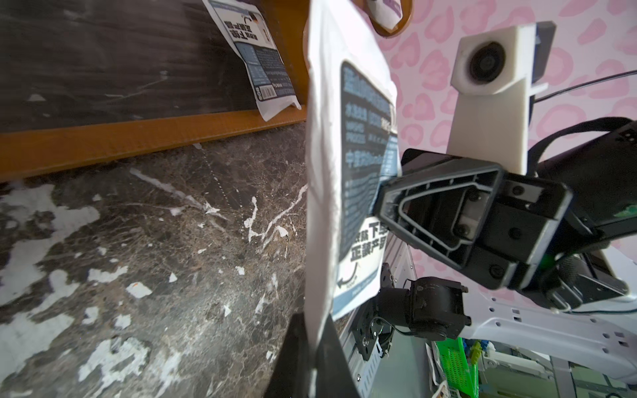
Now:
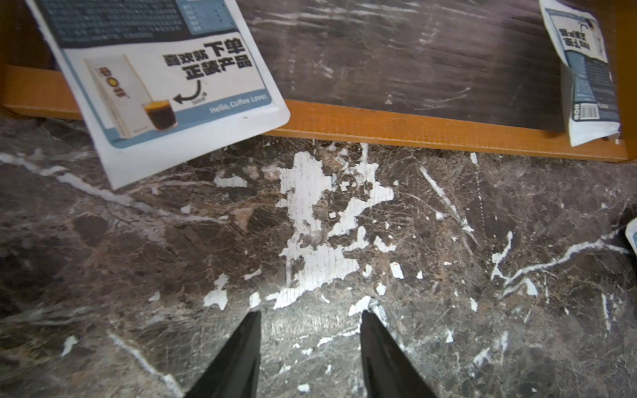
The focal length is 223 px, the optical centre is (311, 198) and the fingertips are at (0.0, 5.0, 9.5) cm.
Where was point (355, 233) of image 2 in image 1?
[45, 284]
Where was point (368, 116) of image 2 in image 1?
out of view
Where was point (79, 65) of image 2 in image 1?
out of view
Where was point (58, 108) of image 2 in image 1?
out of view
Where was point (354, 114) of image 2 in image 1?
out of view
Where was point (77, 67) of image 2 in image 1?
out of view
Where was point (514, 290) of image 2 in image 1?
[271, 240]
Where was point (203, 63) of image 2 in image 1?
out of view
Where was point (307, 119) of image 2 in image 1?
out of view
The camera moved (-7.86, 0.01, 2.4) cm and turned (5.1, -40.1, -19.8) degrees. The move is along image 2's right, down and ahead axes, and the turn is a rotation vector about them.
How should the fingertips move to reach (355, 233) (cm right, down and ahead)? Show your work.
In image 1: (45, 284)
Lens distortion: small
Without the rotation = (45, 284) rotated by (-5.1, 40.1, 19.8) degrees = (259, 230)
Disparity in x = 259 − 355 = -96 px
Pixels from centre = 259 − 311 = -52 px
Depth = (focal length × move right − pixels from centre × move ahead) ÷ disparity = (223 × (-7.86) − (-52) × 2.4) ÷ (-96) = (-1752.78 − (-124.8)) ÷ (-96) = -1627.98 ÷ (-96) = 17.0 cm
Right of the camera ≈ 3.4 cm
Down from the camera ≈ 2.5 cm
From the fingertips = (right, down, depth) − fingertips = (3.4, 2.5, 17.0) − (0.0, 5.0, 9.5) = (3.4, -2.5, 7.5) cm
Between the fingers? no
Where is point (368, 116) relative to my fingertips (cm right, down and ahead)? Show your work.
In image 1: out of view, so can't triangulate
Estimated depth ≈ 15.1 cm
Right of the camera ≈ 3.9 cm
Down from the camera ≈ -5.2 cm
From the fingertips = (right, down, depth) − fingertips = (3.9, -5.2, 15.1) − (0.0, 5.0, 9.5) = (3.9, -10.2, 5.6) cm
Between the fingers? no
